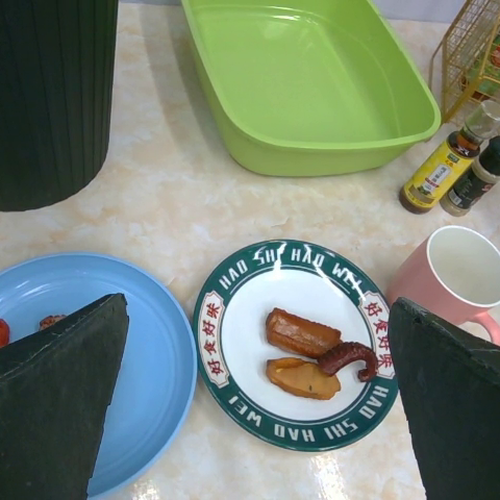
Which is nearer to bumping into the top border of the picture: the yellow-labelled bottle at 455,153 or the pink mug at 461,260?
The yellow-labelled bottle
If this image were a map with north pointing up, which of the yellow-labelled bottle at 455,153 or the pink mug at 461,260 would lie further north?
The yellow-labelled bottle
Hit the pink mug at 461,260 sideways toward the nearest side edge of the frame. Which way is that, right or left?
Right
